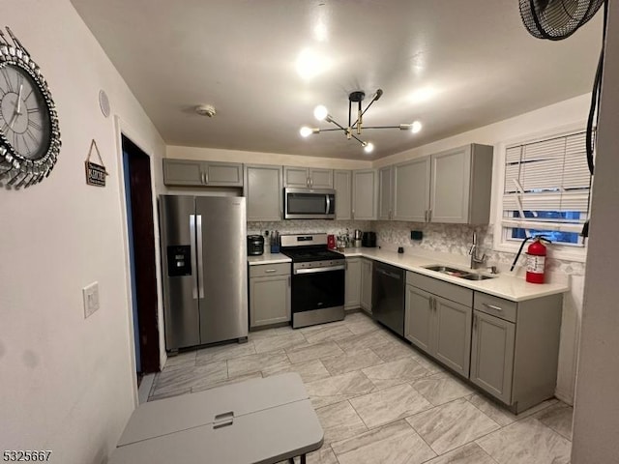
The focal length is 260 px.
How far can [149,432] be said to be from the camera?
43.1 inches

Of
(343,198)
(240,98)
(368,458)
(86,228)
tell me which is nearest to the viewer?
(86,228)

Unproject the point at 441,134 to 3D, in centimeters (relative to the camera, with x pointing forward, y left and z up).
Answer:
(299, -151, 111)

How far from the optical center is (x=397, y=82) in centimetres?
179

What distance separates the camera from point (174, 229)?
8.84ft

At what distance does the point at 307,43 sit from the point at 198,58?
0.64 meters

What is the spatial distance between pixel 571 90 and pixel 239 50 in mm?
2319

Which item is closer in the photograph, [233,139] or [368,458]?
[368,458]

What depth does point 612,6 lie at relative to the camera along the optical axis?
0.49 metres

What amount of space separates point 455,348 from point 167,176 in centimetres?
358

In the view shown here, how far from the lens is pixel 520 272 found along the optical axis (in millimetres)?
2402

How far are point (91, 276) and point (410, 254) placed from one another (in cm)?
346

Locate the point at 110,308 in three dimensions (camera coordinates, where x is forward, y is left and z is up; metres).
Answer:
(1.40, 1.07, -0.41)

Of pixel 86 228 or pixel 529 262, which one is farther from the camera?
pixel 529 262

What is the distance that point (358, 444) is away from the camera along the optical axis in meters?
1.73

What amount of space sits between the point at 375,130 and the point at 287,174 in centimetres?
132

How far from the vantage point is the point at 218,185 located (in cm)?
339

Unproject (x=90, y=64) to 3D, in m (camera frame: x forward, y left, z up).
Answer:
(1.26, 1.06, 0.81)

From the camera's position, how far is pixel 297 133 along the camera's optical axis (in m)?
2.95

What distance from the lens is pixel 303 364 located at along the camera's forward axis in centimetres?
262

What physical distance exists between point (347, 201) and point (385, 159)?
946 millimetres

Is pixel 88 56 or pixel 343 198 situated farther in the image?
pixel 343 198

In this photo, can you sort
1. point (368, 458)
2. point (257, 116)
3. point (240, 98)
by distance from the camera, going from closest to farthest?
1. point (368, 458)
2. point (240, 98)
3. point (257, 116)
